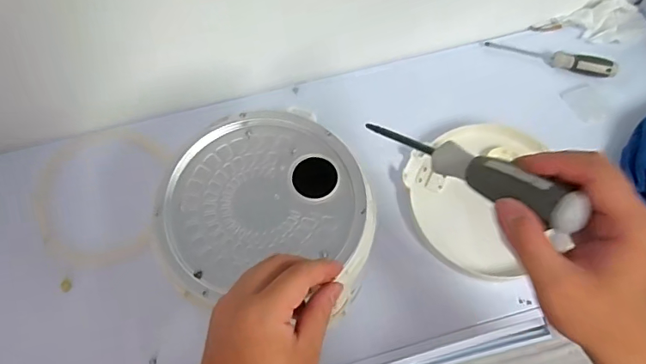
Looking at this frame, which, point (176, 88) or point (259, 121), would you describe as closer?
point (259, 121)

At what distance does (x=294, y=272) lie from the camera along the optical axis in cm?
33.2

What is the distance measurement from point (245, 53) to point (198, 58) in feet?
0.25

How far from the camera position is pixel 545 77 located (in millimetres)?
729

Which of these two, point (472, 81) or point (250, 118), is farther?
point (472, 81)

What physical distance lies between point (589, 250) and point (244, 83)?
0.61 m

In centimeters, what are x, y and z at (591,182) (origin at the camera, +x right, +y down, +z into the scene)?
(16.2, 0.0, 29.4)

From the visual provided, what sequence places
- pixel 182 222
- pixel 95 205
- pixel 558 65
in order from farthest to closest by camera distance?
pixel 558 65 > pixel 95 205 > pixel 182 222

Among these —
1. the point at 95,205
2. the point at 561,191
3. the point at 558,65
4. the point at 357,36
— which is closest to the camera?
the point at 561,191

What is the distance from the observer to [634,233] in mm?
285

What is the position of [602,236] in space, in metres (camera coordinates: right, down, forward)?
(0.167, 0.033, 0.290)

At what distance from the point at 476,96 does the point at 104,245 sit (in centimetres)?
57.8

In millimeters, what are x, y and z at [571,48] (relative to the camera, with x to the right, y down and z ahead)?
(389, -209, 760)

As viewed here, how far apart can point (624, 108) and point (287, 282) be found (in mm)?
639

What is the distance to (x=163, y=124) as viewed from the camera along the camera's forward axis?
0.69 metres

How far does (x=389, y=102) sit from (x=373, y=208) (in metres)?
0.39

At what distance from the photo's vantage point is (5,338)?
0.63 m

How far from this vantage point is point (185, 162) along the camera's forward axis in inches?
17.77

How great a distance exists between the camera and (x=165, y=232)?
1.393 feet

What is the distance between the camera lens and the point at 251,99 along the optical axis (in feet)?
2.36

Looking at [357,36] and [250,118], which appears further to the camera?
[357,36]

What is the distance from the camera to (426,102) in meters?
0.78

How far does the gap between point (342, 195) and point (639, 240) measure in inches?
9.00
